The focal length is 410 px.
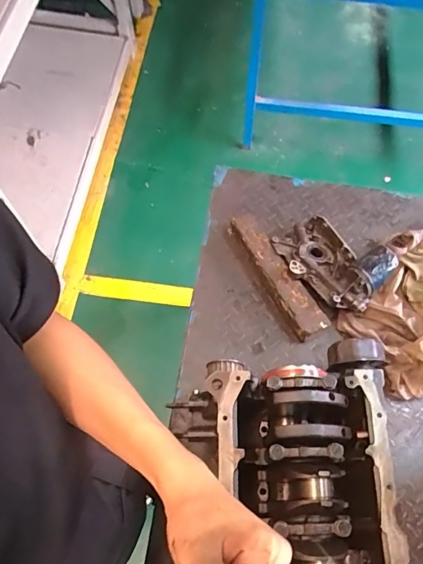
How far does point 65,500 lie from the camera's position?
1.237 feet

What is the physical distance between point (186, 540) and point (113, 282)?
61.17 inches

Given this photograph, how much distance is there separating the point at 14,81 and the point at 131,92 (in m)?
0.538

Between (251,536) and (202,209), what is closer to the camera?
(251,536)

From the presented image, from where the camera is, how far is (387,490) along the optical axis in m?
0.469

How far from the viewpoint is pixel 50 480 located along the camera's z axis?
13.98 inches

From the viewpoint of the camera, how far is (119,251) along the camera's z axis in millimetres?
1927

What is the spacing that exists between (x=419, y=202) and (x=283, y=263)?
15.66 inches

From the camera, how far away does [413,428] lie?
756mm

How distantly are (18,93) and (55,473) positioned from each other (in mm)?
2173

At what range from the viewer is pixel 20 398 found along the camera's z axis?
1.053ft

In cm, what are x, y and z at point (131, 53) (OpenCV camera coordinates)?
(-38.9, -114.1, 242.9)

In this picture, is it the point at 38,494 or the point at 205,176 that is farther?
the point at 205,176

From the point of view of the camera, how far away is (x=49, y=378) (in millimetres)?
380

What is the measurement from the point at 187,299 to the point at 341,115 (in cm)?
102.9

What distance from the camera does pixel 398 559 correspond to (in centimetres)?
42.6

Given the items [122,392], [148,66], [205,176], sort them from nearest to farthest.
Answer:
[122,392]
[205,176]
[148,66]

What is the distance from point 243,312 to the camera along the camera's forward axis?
35.74 inches

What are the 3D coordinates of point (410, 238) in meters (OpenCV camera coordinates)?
(0.447, -0.090, 0.903)

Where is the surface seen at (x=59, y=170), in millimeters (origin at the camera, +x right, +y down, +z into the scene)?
(-661, -467, 2043)

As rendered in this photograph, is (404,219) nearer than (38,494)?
No

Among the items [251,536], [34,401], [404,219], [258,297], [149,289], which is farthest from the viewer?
[149,289]

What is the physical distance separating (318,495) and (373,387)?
0.165m
